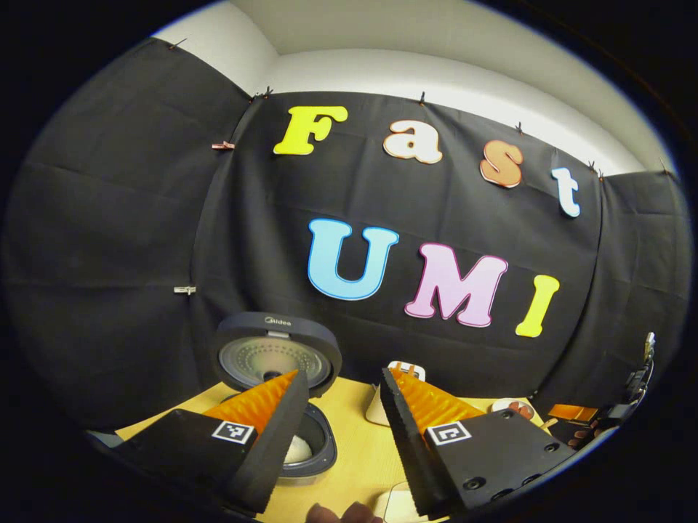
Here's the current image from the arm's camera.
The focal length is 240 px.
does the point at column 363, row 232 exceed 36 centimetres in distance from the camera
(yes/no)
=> Yes.
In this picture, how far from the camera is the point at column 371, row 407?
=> 53.4 centimetres.
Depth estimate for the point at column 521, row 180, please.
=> 68.6 centimetres.
